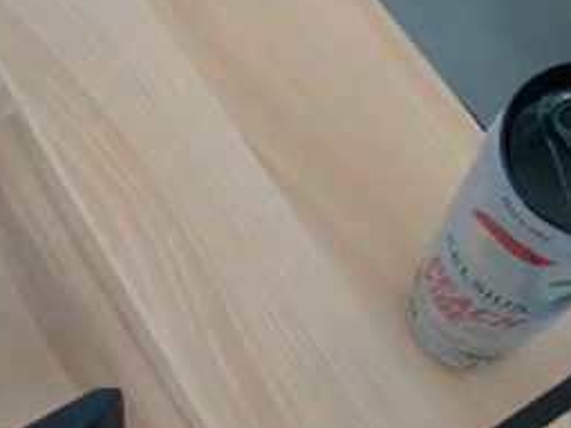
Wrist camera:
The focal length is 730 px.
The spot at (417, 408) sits 319 millimeters from the camera.
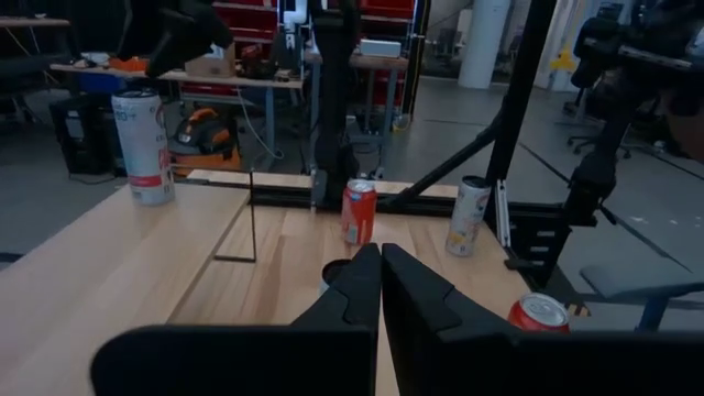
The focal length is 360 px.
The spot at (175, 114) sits 3537 millimeters from the camera.
